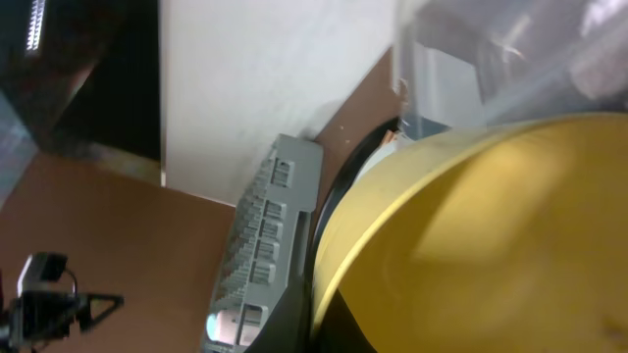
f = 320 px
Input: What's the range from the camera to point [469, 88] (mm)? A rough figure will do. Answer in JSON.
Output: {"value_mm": 241}
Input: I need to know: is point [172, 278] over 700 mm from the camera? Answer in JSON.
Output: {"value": true}
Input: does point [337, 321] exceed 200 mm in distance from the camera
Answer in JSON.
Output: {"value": false}
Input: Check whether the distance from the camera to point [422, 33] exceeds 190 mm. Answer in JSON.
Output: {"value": true}
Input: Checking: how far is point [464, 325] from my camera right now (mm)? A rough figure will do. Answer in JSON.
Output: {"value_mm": 131}
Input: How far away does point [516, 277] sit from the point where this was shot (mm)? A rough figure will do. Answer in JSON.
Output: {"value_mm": 130}
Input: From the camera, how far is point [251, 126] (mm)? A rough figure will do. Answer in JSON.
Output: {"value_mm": 820}
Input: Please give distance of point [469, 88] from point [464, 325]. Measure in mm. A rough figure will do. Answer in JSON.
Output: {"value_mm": 179}
